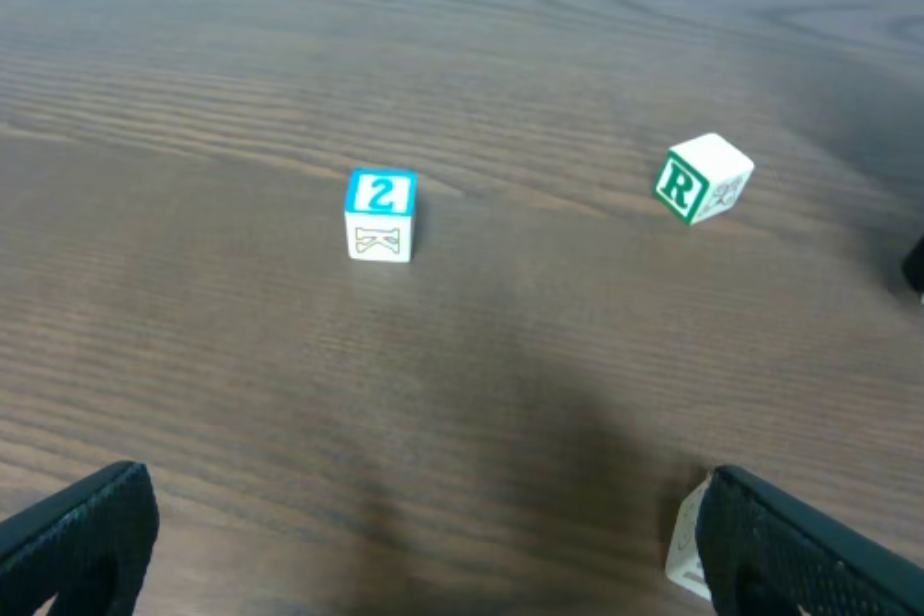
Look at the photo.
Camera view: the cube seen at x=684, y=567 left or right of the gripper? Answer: right
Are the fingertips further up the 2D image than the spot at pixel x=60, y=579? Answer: yes
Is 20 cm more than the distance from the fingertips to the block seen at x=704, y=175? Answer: no
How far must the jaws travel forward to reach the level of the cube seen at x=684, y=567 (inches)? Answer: 2.3
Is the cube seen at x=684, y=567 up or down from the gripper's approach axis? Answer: down
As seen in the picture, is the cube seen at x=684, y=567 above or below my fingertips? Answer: below
